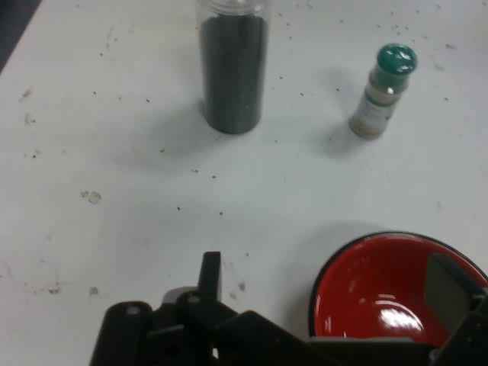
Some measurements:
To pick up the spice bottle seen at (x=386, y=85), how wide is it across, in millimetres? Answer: 34 millimetres
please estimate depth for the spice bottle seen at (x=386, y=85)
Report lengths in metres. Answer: 0.433 metres
